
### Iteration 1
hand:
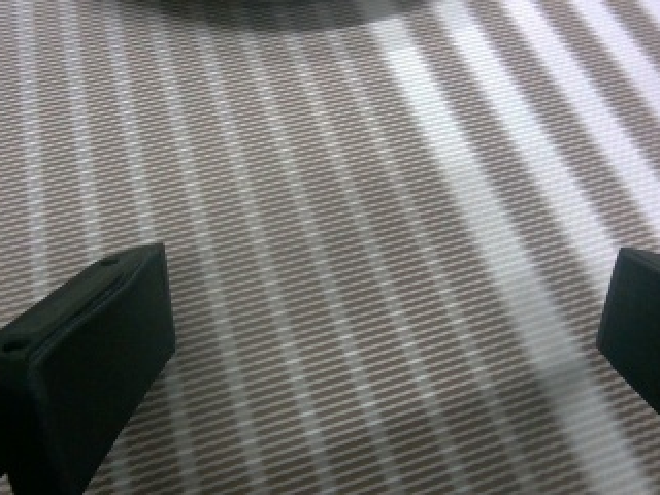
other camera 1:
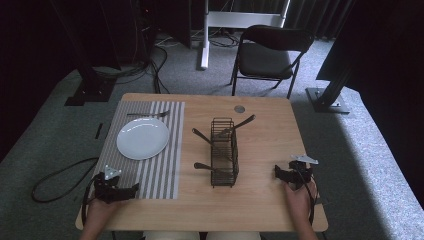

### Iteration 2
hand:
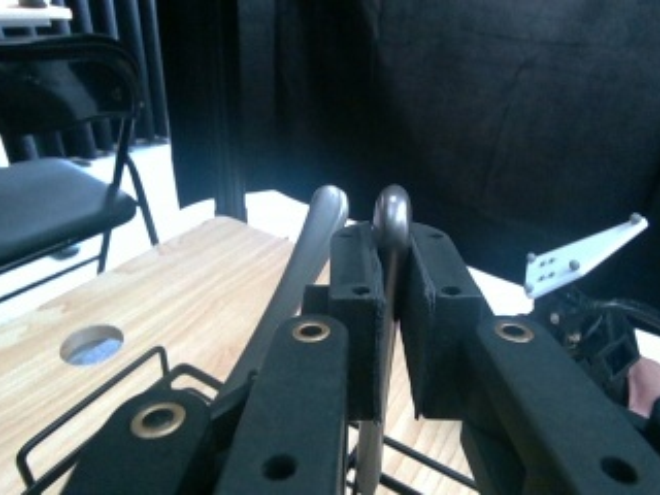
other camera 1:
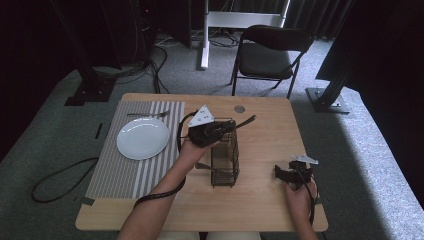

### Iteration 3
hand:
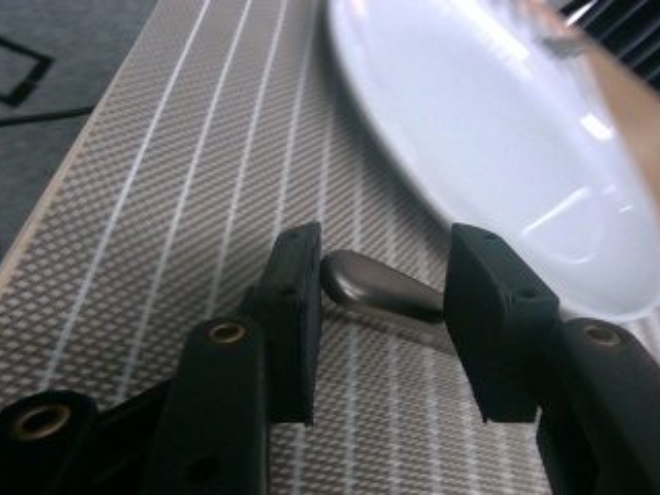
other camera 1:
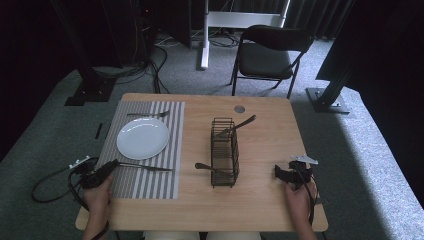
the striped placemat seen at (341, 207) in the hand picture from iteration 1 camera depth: 4.5 in
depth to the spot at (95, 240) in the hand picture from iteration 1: 4.4 in
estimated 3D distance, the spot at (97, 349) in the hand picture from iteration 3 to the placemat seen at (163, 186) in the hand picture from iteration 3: 1.7 in
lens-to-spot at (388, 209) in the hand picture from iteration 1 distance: 4.5 in
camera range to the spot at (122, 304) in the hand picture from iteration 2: 17.5 in
